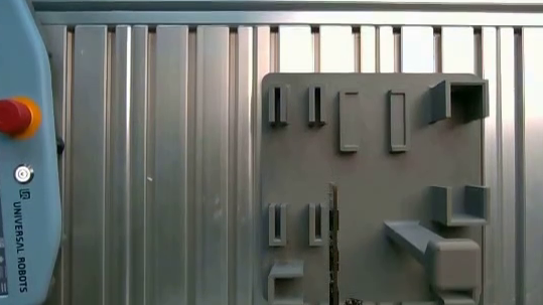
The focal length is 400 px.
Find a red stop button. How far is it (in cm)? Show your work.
Position in the image: (9, 116)
Edges: (10, 100), (10, 134)
Span in pixels = 134 - 100 = 34 px
Actual span ~ 2.8 cm
Distance = focal length * actual span / span in pixels = 400 * 2.8 / 34 = 32.9 cm
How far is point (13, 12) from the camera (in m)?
0.346
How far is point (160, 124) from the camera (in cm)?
38.3
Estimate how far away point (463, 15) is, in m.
0.387
